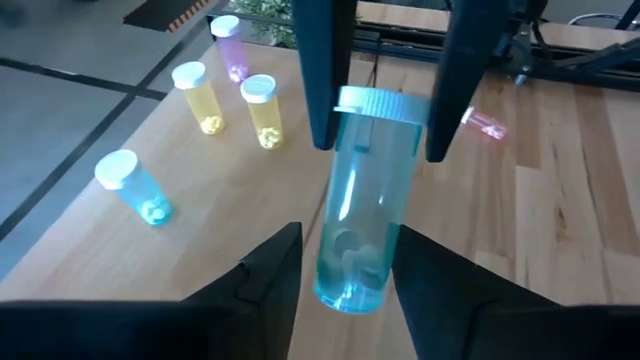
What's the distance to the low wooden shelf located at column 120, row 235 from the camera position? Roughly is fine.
0.24 m
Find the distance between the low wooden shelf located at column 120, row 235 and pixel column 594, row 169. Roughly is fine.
0.55 m
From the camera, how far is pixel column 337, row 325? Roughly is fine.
0.33 m
